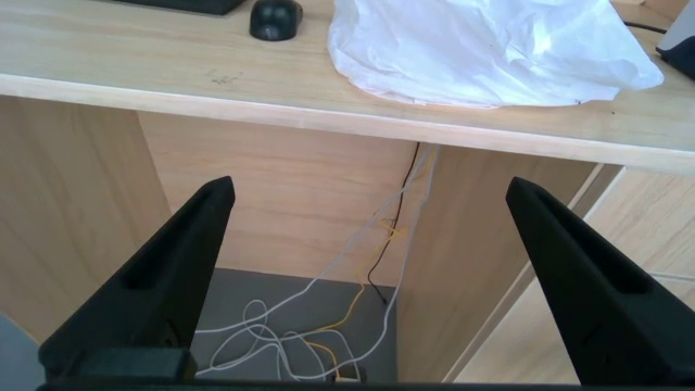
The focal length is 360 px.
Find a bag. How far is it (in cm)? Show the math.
Position in the image: (490, 49)
Edges: (330, 54), (646, 54)
Span in pixels = 646 - 330 = 316 px
Actual span ≈ 23.5 cm
Depth = focal length * actual span / span in pixels = 360 * 23.5 / 316 = 26.8 cm
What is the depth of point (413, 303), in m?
0.939
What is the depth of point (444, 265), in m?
0.718
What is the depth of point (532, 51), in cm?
22.9
